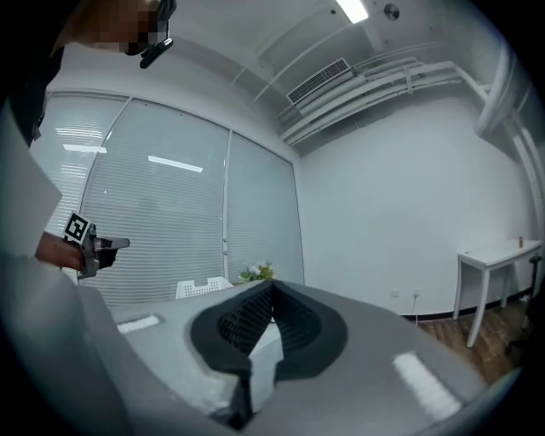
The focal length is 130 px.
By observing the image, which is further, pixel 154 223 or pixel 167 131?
pixel 167 131

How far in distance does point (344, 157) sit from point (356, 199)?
2.319 feet

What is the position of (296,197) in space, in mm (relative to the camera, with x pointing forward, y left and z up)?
(1954, -363, 275)

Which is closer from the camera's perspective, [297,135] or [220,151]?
[220,151]

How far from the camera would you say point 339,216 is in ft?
5.410

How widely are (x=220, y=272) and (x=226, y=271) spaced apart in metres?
0.051

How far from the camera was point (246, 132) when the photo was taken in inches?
56.44

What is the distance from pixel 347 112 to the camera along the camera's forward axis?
1.403 metres

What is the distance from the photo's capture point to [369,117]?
4.781ft

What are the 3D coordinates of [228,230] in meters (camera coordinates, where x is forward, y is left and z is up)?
(1.081, 0.389, -0.128)

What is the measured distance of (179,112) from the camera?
876 mm

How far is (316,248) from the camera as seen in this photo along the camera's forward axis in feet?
5.876

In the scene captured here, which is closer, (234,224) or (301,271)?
(234,224)

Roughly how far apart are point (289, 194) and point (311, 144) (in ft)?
3.952

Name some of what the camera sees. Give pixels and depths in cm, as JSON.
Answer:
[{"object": "basket", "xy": [202, 288], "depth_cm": 63.2}]

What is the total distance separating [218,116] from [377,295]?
110.67 inches

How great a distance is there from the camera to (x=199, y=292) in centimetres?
61.5

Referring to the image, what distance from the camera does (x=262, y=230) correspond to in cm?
135.4
